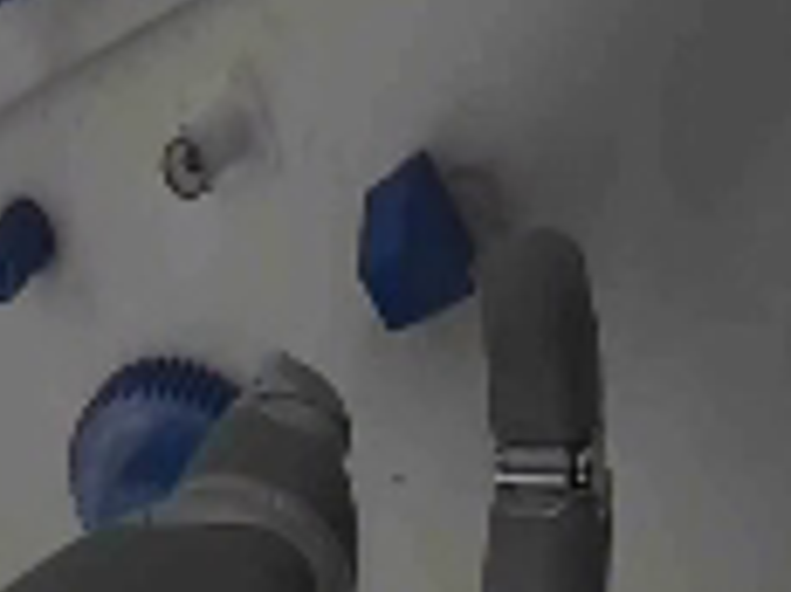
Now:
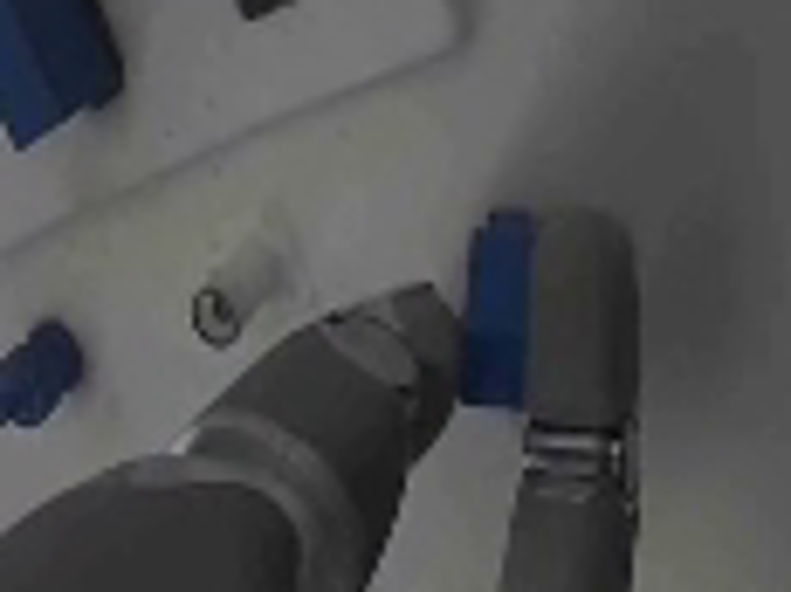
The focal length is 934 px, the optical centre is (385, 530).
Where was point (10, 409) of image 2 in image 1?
out of view
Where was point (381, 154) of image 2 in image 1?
[347, 8]
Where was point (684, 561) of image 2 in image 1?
[648, 416]
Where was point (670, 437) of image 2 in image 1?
[632, 286]
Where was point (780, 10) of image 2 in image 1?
out of view
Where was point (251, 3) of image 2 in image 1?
out of view
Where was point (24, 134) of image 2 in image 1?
out of view
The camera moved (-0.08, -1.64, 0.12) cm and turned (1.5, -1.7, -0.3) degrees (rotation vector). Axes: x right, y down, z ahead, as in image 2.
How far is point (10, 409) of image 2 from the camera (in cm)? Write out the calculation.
In image 1: out of view, so can't triangulate
Depth ≈ 17.6 cm
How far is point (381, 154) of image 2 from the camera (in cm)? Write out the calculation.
In image 1: (347, 8)
Lens distortion: too large to triangulate
Depth ≈ 14.2 cm
